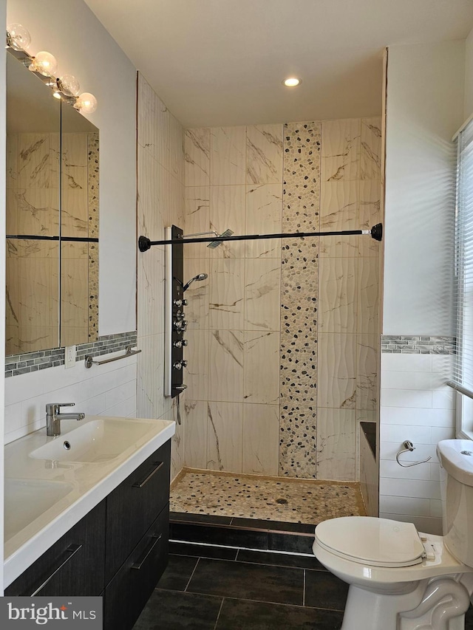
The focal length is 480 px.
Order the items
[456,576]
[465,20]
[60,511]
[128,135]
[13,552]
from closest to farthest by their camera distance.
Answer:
[13,552] → [60,511] → [456,576] → [465,20] → [128,135]

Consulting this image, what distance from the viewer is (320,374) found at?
348cm

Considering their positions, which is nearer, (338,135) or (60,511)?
(60,511)

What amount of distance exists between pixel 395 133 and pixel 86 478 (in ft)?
6.98

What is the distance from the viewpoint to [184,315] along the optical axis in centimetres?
360

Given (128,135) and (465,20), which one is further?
(128,135)

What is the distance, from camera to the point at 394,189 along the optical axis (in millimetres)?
2408

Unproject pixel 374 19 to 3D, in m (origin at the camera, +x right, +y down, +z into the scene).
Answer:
(0.63, -1.34, 2.16)

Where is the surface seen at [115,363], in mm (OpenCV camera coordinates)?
(-615, 244, 2422)

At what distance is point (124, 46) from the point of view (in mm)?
2436

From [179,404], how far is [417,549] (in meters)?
2.09

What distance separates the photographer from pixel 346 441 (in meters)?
3.47

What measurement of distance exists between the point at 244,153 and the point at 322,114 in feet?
2.05

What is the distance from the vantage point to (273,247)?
11.6 ft

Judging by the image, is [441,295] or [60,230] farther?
[441,295]

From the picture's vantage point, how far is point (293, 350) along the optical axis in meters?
3.52

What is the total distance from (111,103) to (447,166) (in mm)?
1698

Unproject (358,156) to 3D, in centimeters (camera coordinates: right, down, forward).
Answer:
(88, -114, 341)

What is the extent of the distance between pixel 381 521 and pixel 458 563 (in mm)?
329

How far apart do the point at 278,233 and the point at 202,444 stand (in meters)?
1.72

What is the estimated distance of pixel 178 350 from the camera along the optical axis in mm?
3400

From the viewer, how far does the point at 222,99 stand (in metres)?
3.06

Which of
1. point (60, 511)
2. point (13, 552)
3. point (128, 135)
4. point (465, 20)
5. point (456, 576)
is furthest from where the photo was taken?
point (128, 135)
